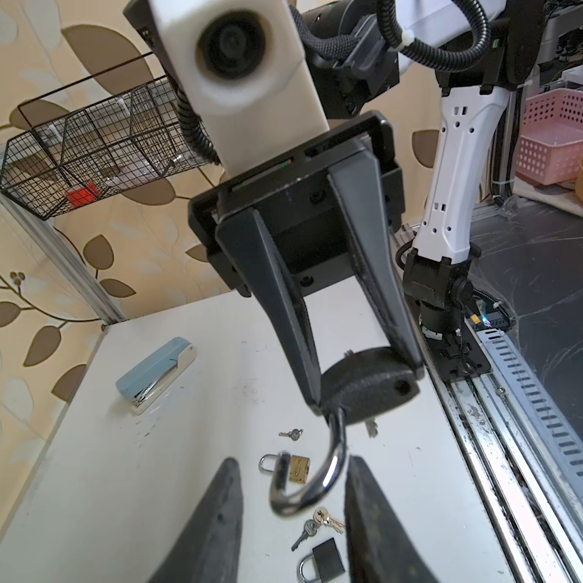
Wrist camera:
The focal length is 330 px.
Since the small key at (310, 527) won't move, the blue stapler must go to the right in the image to meet it.
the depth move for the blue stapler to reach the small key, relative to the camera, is closer
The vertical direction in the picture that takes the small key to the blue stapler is up.
